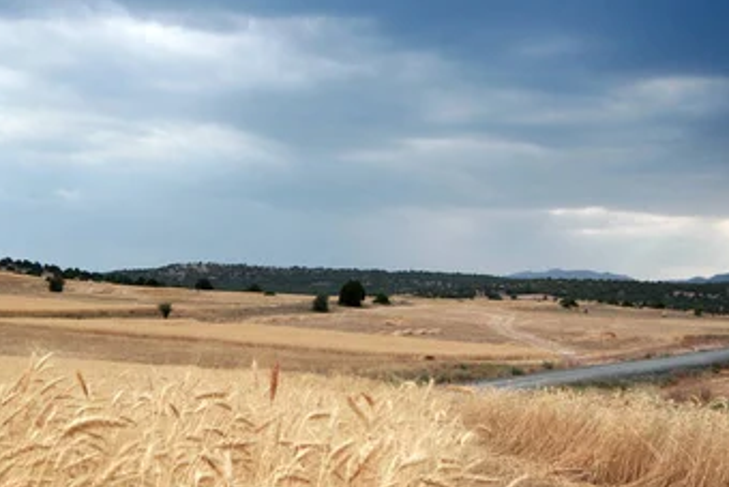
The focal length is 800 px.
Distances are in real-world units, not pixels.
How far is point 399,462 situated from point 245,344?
41034mm

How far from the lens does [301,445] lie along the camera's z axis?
13.9ft

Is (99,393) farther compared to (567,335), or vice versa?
(567,335)

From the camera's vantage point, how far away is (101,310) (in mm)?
59732

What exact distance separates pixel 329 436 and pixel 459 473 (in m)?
0.80

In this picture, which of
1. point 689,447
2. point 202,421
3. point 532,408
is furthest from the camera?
point 532,408

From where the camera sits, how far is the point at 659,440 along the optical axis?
428 inches

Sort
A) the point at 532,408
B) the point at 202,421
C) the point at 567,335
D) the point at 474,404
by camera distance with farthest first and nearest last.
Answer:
the point at 567,335
the point at 474,404
the point at 532,408
the point at 202,421

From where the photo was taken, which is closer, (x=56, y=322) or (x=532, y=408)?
(x=532, y=408)

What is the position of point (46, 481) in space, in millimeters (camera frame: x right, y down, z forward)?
(-1643, 1229, 3931)

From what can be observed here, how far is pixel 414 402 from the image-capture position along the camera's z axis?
1207cm

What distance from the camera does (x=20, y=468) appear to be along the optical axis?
146 inches

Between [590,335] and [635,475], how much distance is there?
54359mm

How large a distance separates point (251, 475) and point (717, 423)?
8162mm

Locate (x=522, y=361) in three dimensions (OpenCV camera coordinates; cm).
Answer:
(865, 658, 4458)

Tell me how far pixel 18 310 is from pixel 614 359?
3864 cm

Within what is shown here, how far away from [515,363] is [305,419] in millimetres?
39739

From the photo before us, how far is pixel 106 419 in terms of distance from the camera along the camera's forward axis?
9.99 feet

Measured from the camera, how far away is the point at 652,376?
1408 inches

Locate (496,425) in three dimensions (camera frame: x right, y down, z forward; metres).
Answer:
(2.37, 3.32, 14.52)

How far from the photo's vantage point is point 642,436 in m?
10.9

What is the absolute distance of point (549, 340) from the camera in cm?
6047

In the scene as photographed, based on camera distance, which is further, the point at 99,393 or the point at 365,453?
the point at 99,393
